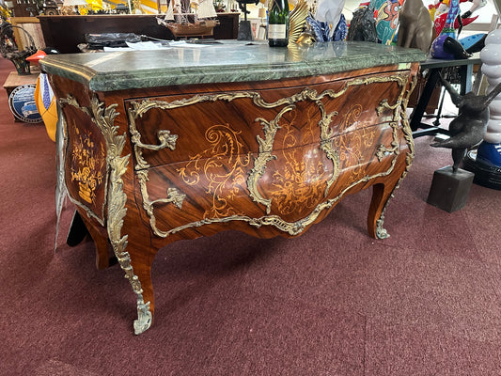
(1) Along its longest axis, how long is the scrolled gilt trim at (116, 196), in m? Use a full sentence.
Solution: The estimated length of the scrolled gilt trim at (116, 196) is 0.77 m.
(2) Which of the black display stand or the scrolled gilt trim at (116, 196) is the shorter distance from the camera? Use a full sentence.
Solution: Between the black display stand and the scrolled gilt trim at (116, 196), the one that comes first in depth is the scrolled gilt trim.
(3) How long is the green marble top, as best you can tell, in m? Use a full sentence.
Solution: Based on the photo, the length of the green marble top is estimated at 1.28 m.
